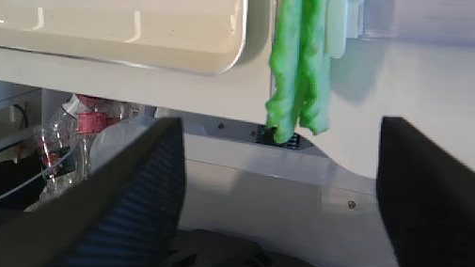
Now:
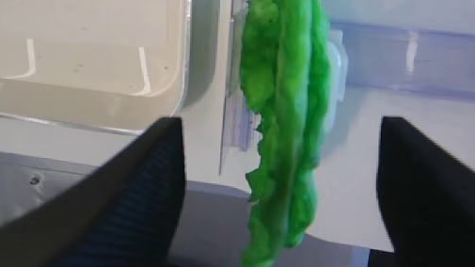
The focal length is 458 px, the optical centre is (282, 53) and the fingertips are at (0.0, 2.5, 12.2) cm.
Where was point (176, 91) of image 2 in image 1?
[237, 48]
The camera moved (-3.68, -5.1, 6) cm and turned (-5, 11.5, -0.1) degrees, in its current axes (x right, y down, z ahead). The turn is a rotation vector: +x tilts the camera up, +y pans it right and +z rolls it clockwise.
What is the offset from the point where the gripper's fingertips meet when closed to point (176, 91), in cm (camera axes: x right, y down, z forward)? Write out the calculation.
Match in image 1: (237, 48)
Lens distortion: small
With the camera's turn undone = (237, 48) rotated by (5, -11.5, 0.1) degrees = (141, 7)
Parallax in y = 7 - 91 = -84 px
Pixels from centre = 7 - 53 = -46 px
Depth = (focal length * move down - pixels from centre * move ahead) / parallax = (458 * (-5.1) - (-46) * 6) / (-84) = (-2335.8 - (-276)) / (-84) = -2059.8 / (-84) = 24.5 cm
Right of the camera = (x - centre x) * depth / focal length = (176 - 282) * 24.5 / 458 = -5.7 cm
Down from the camera = (y - centre y) * depth / focal length = (91 - 53) * 24.5 / 458 = 2.0 cm
Offset = (right, down, depth) - fingertips = (-5.7, 2.0, 24.5) - (0.0, 2.5, 12.2) = (-5.7, -0.5, 12.3) cm
Between the fingers? no
